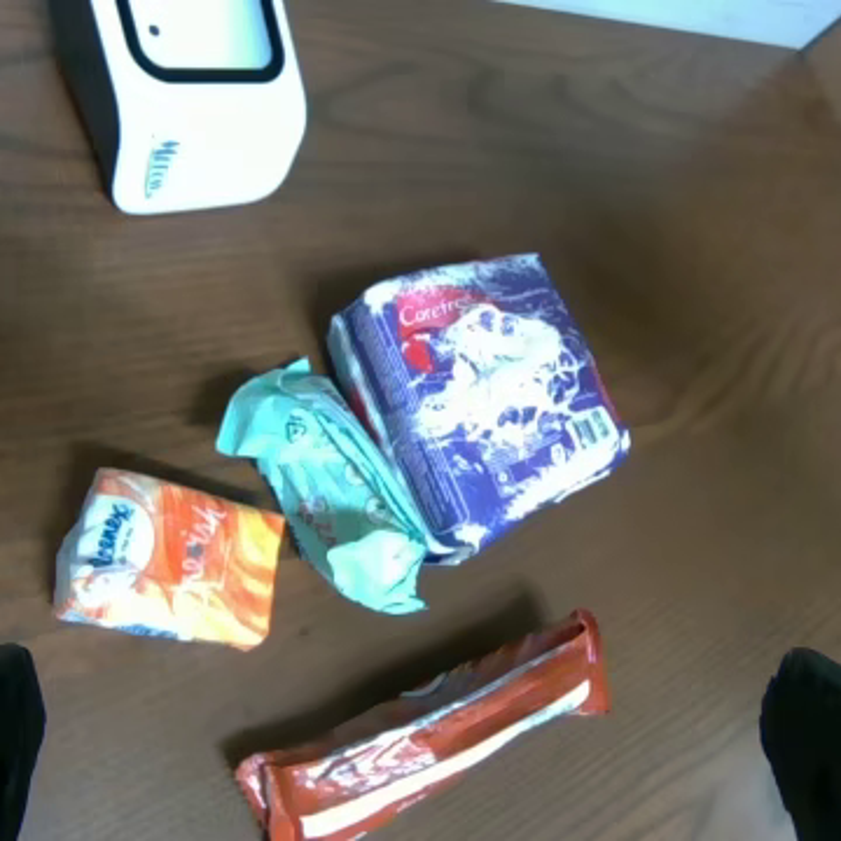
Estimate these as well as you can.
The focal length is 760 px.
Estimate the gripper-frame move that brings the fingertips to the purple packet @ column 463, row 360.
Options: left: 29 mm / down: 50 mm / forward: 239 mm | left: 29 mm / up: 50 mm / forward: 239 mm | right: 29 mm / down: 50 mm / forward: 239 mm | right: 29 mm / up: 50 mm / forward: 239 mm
right: 29 mm / down: 50 mm / forward: 239 mm
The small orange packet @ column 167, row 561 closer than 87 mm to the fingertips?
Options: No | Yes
No
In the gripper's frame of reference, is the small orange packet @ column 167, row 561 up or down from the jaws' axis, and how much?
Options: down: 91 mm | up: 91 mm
down: 91 mm
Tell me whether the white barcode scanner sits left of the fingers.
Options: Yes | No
Yes
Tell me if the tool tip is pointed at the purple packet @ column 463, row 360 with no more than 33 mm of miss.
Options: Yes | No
No
